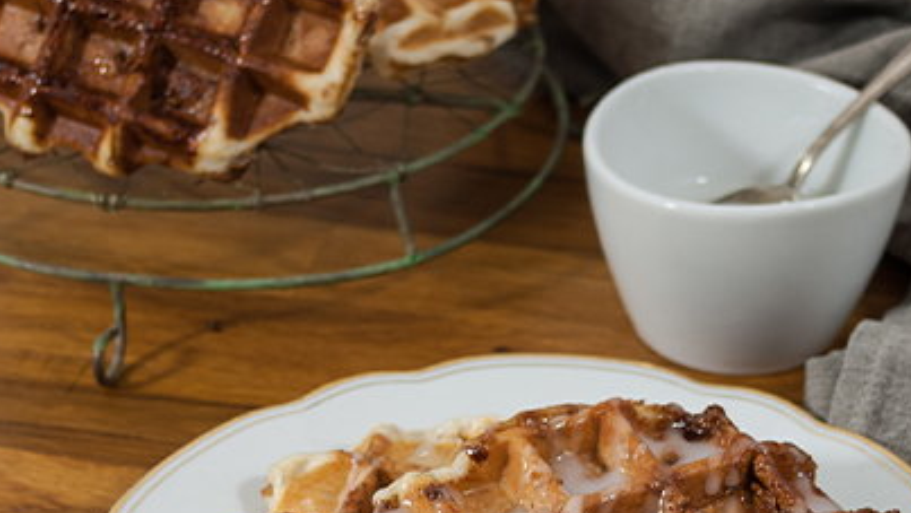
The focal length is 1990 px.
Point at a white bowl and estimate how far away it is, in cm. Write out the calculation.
Location: (740, 247)
Edges: (627, 80), (839, 331)
Span in pixels = sqrt((839 - 627)**2 + (331 - 80)**2) = 329 px
Actual span ~ 7.9 cm
Distance = focal length * actual span / span in pixels = 1990 * 7.9 / 329 = 47.8 cm
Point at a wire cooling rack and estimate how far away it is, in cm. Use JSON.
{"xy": [279, 172], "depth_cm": 54.3}
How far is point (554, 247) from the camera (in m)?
0.531
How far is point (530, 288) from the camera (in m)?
0.515
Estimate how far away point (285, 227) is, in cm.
53.6
